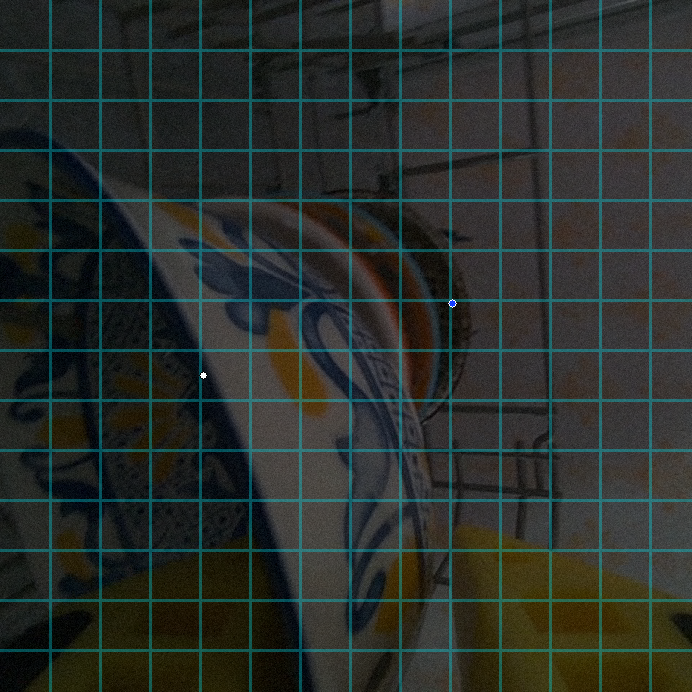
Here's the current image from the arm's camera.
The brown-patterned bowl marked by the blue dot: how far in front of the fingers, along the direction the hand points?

15.0 cm

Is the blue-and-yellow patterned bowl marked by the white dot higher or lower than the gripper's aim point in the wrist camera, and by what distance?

up by 4.5 cm

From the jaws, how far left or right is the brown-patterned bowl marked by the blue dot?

right by 2.9 cm

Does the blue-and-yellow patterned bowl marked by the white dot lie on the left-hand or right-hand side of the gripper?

left

